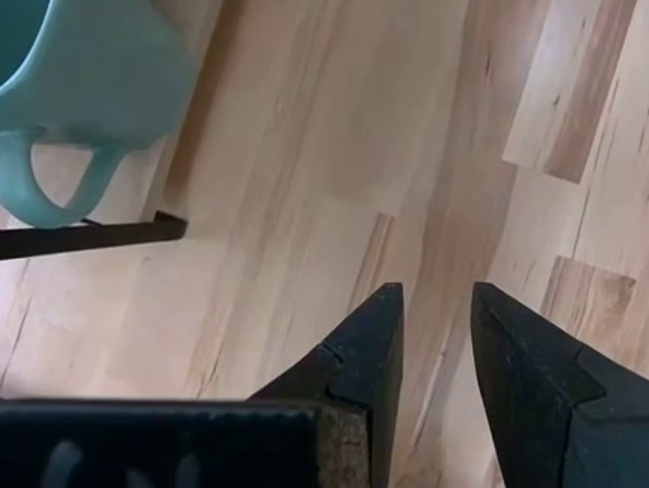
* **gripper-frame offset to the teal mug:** 0.114 m left / 0.051 m up / 0.056 m forward
